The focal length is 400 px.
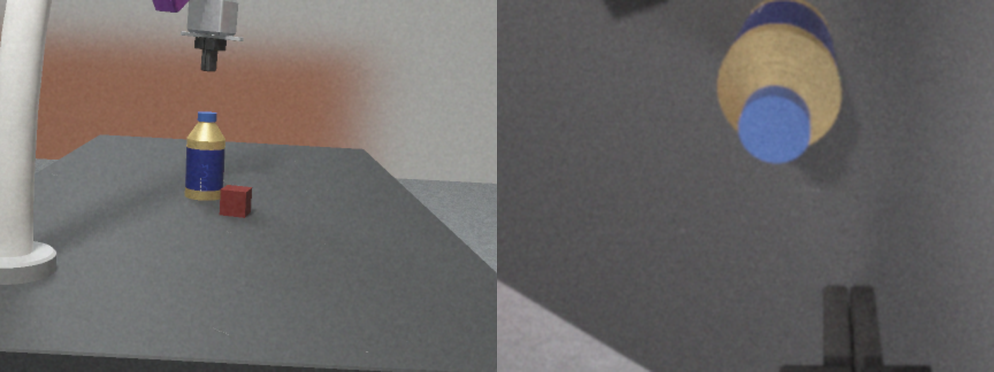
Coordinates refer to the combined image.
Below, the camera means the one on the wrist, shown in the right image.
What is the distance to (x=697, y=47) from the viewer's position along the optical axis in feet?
0.97

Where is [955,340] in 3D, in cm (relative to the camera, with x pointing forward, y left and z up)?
(43.0, -25.6, -18.9)

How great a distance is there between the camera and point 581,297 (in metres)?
0.45

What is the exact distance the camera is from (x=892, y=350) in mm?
452

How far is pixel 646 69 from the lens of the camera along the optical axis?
31.0cm

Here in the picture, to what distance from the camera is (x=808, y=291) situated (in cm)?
41.1

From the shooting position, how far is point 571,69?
12.56 inches

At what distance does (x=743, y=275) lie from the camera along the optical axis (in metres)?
0.41

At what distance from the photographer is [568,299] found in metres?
0.46

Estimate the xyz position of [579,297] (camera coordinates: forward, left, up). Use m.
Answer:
(0.452, 0.158, -0.118)
